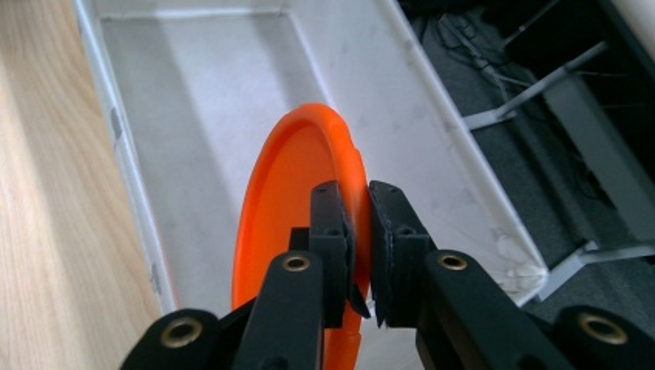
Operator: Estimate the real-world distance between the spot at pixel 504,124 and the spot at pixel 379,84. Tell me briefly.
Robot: Roughly 1557 millimeters in a straight line.
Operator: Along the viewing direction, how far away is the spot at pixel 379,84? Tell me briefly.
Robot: Looks like 402 millimeters.
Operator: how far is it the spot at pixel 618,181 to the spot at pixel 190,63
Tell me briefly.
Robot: 1620 millimeters or so.
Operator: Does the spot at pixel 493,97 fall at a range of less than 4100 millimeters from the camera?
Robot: yes
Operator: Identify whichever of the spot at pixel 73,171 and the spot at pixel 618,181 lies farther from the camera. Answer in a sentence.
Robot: The spot at pixel 618,181 sits farther back.
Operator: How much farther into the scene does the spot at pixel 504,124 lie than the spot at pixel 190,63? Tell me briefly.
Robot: Looks like 1262 millimeters.
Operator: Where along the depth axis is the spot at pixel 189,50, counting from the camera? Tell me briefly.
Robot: About 443 millimeters.
